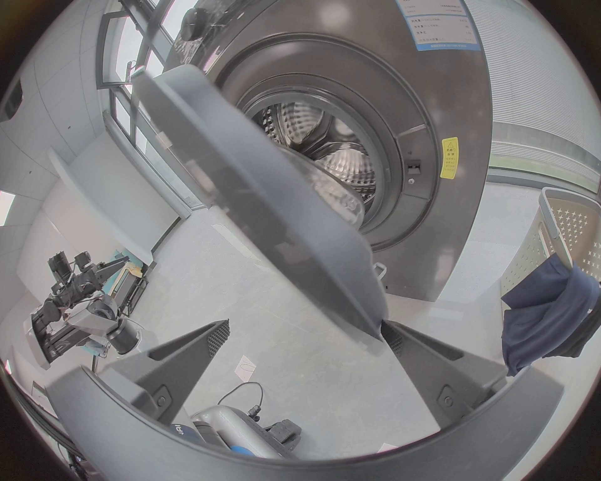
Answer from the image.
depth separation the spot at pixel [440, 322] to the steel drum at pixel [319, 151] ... 0.16 m
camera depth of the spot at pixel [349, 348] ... 0.46 m
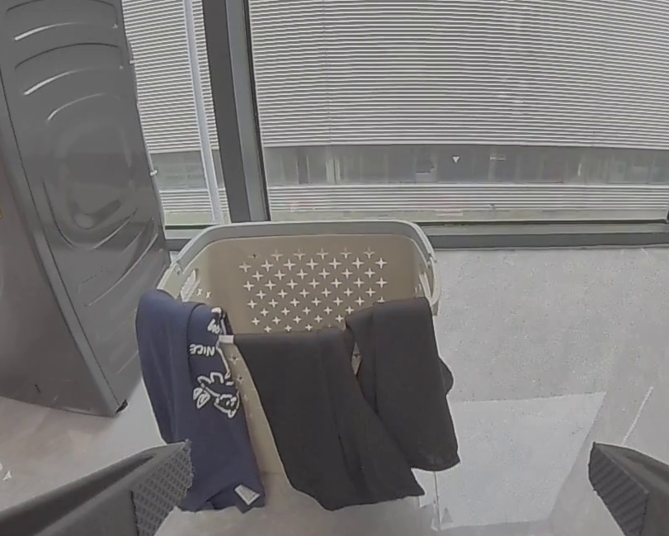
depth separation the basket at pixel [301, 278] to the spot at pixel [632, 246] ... 0.48 m
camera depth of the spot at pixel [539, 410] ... 0.76 m
